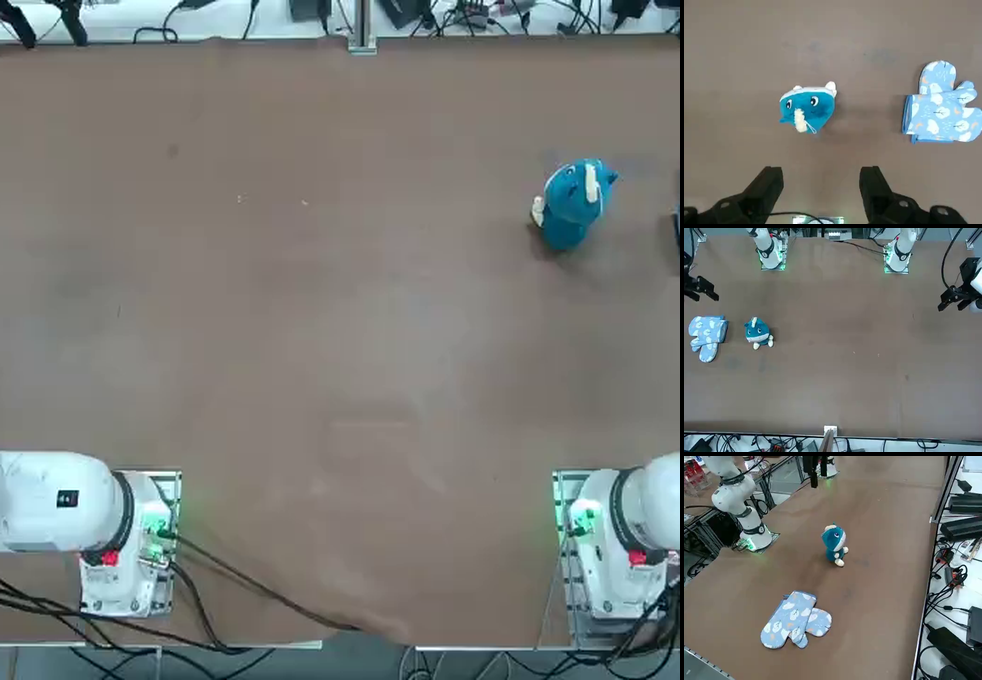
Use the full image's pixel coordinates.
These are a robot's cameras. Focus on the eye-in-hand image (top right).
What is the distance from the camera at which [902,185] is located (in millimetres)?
659

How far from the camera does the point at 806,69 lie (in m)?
0.568

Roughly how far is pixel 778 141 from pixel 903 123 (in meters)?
0.427

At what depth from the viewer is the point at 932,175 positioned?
649mm

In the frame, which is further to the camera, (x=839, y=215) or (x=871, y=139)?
(x=839, y=215)

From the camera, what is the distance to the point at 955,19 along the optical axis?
53.1 cm

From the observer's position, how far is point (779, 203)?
2.235 feet

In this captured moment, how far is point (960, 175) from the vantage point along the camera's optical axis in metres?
0.648

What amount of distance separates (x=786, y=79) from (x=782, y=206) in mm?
477

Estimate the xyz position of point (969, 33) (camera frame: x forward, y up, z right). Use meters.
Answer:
(0.539, 0.244, 0.407)

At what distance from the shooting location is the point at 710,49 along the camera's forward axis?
0.557 m

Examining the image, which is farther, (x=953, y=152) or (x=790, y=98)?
(x=953, y=152)

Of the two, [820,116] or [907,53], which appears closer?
[820,116]

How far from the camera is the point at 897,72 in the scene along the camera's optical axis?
1.861 feet

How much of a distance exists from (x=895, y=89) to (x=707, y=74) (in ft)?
1.990

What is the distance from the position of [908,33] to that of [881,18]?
94 millimetres

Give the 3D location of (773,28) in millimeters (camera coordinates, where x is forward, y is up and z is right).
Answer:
(542, 258, -184)

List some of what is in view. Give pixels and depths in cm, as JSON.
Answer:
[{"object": "mitts", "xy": [942, 109], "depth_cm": 55.8}, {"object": "doll", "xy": [807, 107], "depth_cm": 40.9}]
